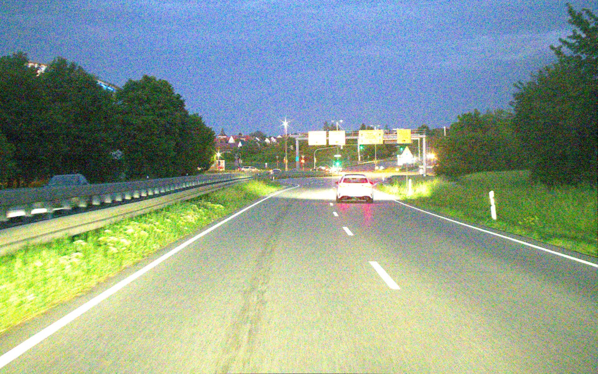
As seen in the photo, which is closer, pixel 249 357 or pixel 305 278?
pixel 249 357

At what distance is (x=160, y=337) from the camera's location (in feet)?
31.5

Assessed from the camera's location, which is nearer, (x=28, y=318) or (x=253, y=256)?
(x=28, y=318)

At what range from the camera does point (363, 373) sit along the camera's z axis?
8.09 meters

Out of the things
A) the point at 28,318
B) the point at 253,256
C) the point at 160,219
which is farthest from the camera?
the point at 160,219

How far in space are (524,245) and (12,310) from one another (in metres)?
14.1

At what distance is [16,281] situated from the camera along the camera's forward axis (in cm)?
1088

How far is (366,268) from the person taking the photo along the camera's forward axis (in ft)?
54.2

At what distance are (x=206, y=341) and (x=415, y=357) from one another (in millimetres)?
1914

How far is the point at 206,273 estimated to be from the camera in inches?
615

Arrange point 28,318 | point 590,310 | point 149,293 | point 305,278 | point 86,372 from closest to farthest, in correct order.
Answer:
1. point 86,372
2. point 28,318
3. point 590,310
4. point 149,293
5. point 305,278

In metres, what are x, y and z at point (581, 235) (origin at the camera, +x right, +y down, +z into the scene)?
(6.77, 1.24, 25.45)

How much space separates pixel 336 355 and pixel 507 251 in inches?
470

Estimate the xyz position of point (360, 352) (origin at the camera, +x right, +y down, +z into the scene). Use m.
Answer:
(0.53, 1.41, 8.96)

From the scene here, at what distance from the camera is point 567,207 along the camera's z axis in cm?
3219

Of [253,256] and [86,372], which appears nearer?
[86,372]

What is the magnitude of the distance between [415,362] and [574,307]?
415 cm

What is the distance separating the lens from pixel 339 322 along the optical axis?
10.7 meters

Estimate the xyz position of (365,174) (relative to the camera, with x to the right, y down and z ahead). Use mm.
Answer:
(3380, -456, 52676)

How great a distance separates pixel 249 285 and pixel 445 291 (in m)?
2.59

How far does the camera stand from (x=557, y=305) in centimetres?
1219

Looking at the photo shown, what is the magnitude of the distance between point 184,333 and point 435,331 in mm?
2400

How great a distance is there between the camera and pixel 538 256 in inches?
761
